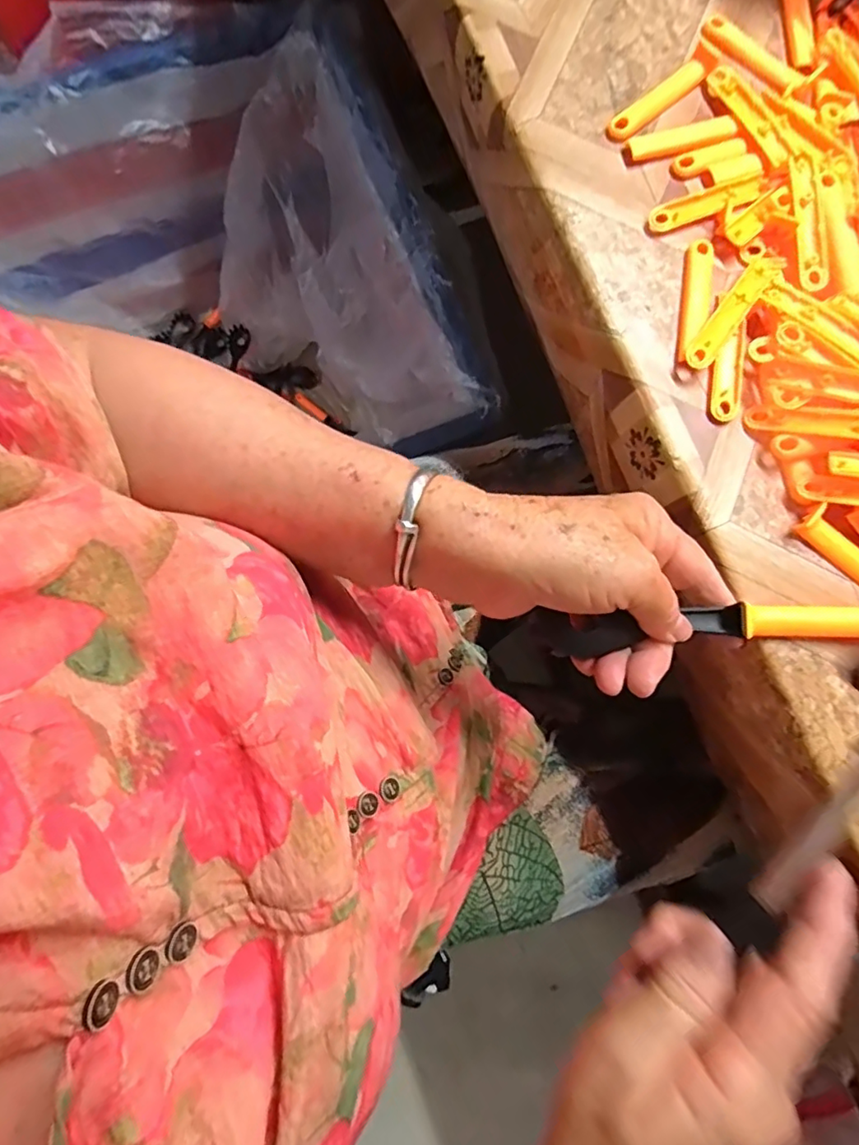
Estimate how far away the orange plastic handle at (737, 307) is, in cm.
30.2
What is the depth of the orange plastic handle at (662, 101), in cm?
33.0
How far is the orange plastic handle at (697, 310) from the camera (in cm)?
30.6
